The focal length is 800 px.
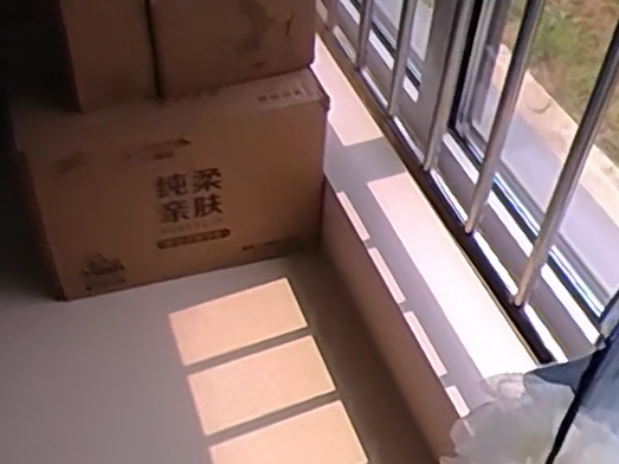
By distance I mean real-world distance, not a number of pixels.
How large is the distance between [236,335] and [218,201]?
0.696 feet

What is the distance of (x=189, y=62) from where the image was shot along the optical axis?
1.139m

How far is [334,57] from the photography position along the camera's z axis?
139.2 cm

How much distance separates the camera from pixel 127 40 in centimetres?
113.2

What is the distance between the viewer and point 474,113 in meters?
1.285

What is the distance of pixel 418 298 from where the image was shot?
111.4cm

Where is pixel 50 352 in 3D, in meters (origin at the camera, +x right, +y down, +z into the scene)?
(-0.428, 0.198, 1.307)

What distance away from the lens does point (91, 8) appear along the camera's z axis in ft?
3.569

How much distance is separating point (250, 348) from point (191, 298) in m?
0.176

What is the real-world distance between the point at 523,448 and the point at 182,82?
80.0 centimetres

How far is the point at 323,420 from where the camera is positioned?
1.140 m

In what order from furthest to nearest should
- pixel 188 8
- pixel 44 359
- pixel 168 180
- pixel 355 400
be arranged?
pixel 355 400 > pixel 44 359 > pixel 168 180 > pixel 188 8

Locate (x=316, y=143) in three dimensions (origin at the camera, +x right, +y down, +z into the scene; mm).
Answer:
(11, -132, 1199)

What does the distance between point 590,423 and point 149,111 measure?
2.415 ft

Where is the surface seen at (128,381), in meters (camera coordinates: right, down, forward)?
(-0.287, 0.237, 1.259)

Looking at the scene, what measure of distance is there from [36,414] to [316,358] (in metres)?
0.463

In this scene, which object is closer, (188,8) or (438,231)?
(188,8)

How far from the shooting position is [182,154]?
1143mm

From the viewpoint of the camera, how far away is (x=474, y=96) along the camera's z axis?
1259mm

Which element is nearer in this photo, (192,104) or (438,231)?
(192,104)

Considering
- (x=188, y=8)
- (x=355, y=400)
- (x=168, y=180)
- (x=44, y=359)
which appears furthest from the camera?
(x=355, y=400)

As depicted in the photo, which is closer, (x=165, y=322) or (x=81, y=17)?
(x=81, y=17)

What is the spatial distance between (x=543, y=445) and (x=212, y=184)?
2.493 ft
